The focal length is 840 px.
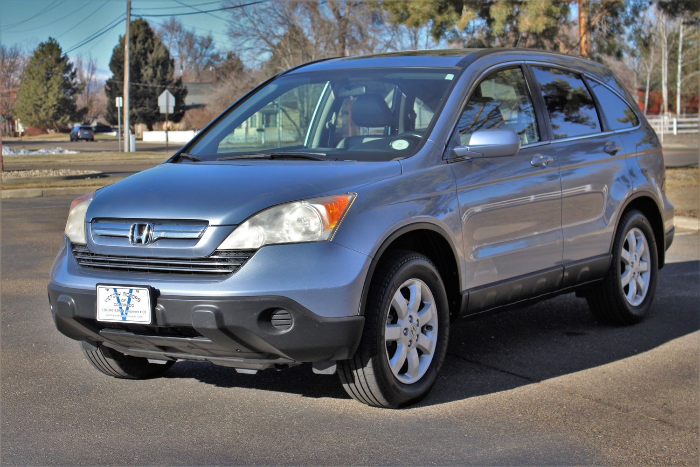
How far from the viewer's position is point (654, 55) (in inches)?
2938

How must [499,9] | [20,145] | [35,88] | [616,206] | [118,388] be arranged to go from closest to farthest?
[118,388] < [616,206] < [499,9] < [20,145] < [35,88]

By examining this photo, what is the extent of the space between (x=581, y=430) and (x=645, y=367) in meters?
1.34

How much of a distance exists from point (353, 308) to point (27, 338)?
2892 millimetres

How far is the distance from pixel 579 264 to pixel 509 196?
0.96m

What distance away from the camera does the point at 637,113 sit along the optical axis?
258 inches

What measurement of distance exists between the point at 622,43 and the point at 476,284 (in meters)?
17.6

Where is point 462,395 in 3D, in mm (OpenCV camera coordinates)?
(596, 859, 4453)

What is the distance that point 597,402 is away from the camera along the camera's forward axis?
14.3 ft

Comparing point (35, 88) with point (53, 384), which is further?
point (35, 88)

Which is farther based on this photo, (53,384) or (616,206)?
(616,206)

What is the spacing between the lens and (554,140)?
17.7ft

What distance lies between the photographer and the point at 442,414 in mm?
4141

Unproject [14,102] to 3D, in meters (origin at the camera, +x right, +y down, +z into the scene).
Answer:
(-25.20, -9.78, 63.03)

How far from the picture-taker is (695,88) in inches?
3044

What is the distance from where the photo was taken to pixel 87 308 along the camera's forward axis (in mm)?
3896

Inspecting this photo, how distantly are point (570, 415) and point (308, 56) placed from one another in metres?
35.4

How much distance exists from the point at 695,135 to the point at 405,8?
109ft

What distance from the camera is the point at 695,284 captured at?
301 inches

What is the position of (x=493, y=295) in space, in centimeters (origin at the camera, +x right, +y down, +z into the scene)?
(82, 35, 479)

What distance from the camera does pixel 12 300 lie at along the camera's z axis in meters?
6.87

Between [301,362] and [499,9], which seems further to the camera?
[499,9]

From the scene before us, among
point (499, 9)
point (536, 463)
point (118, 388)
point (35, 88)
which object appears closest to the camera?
point (536, 463)
